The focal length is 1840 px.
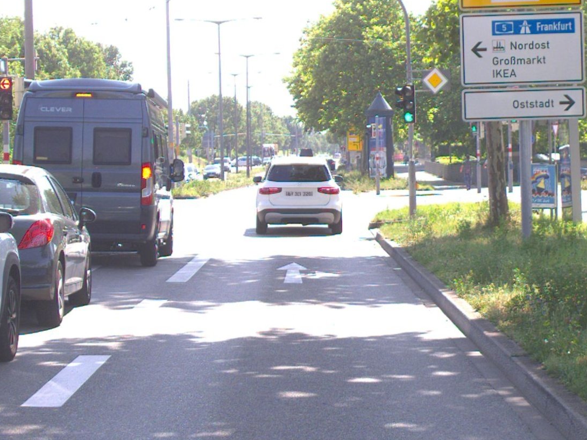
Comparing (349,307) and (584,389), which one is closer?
(584,389)

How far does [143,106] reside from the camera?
26.2 m

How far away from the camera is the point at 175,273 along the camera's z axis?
25163 millimetres

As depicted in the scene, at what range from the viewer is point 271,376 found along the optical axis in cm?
1307

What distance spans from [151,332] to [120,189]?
396 inches

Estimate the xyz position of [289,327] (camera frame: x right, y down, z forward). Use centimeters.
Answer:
(-3, 98, 1700)

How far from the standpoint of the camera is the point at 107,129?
26239 mm

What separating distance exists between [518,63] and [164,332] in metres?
14.1

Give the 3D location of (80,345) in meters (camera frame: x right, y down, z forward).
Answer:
(-1.76, 1.03, 15.24)

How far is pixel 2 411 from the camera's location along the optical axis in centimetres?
1120

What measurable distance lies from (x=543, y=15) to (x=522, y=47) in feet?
1.98

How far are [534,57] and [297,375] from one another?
55.0 feet

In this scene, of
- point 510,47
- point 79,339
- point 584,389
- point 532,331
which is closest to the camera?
point 584,389

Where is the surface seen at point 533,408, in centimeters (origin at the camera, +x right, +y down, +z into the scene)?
(150, 117, 1152)

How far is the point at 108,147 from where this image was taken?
26234mm

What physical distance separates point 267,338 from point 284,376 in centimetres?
297

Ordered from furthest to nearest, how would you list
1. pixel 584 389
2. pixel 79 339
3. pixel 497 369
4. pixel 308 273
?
pixel 308 273
pixel 79 339
pixel 497 369
pixel 584 389

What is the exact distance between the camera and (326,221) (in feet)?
125

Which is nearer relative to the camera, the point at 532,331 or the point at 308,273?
the point at 532,331

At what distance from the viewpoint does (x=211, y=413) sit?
36.7 feet

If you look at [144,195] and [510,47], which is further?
[510,47]

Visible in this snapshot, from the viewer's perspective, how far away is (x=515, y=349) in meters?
13.7

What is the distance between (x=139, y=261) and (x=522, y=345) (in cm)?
1434
